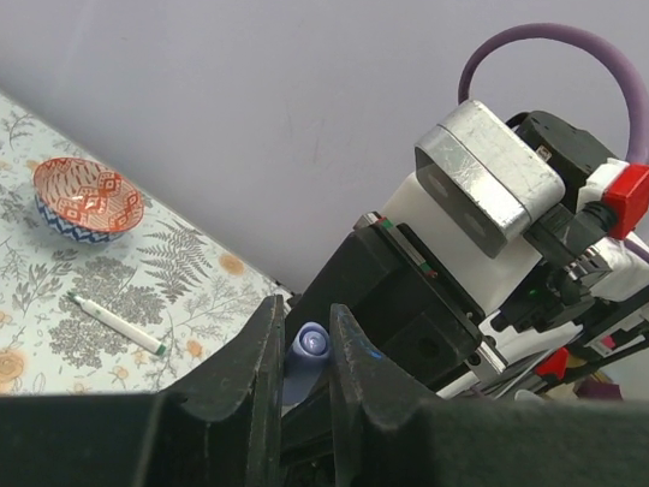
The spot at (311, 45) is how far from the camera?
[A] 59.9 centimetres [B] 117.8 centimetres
A
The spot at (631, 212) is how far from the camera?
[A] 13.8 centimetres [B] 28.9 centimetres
A
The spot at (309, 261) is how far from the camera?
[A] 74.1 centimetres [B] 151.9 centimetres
A
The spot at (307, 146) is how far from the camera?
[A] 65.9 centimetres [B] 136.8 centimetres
A
